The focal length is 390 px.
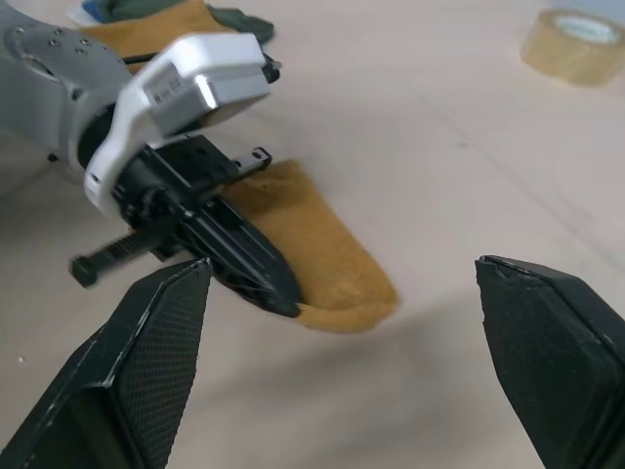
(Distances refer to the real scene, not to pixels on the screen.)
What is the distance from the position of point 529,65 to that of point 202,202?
463mm

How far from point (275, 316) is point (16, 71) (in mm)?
174

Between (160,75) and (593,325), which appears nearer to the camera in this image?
(593,325)

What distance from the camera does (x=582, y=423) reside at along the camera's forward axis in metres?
0.061

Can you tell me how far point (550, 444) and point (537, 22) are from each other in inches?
21.13

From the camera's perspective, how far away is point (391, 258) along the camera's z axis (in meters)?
0.241

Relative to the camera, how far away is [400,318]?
0.210m

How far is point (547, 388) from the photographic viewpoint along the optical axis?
69 millimetres

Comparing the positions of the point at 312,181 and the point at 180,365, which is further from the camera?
the point at 312,181

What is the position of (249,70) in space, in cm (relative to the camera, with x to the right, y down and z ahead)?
(-2.4, -6.9, 16.2)

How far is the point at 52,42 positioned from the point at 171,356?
20.1cm

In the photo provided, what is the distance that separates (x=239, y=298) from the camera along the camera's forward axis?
21.1 centimetres

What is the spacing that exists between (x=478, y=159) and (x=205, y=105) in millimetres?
253

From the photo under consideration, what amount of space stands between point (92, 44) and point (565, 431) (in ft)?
0.841

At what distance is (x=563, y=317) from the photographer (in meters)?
0.066

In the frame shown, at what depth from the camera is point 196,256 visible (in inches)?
7.62

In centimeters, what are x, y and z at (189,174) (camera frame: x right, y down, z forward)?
(-5.8, -2.9, 18.9)

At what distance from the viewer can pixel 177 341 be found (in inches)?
3.06

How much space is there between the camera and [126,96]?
16.8cm

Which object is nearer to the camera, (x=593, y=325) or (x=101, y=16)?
(x=593, y=325)

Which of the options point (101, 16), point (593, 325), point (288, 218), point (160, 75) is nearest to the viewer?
point (593, 325)

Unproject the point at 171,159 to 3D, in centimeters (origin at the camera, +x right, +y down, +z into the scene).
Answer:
(-6.6, -3.6, 18.7)

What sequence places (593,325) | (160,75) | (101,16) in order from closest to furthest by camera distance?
(593,325)
(160,75)
(101,16)
